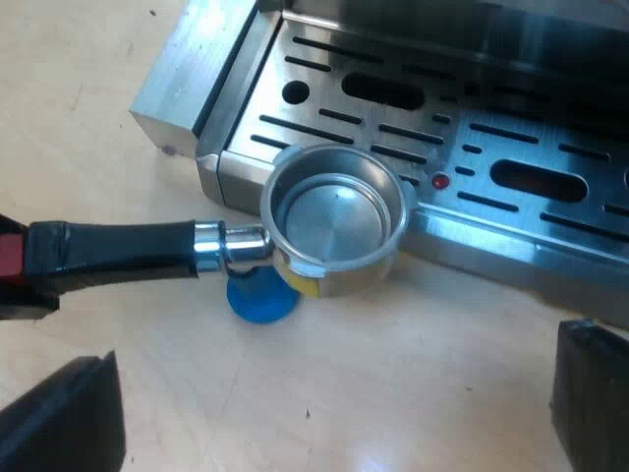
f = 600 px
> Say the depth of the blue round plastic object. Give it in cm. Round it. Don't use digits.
thirty-eight centimetres
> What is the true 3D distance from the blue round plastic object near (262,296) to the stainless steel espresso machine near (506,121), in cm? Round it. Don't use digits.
nineteen centimetres
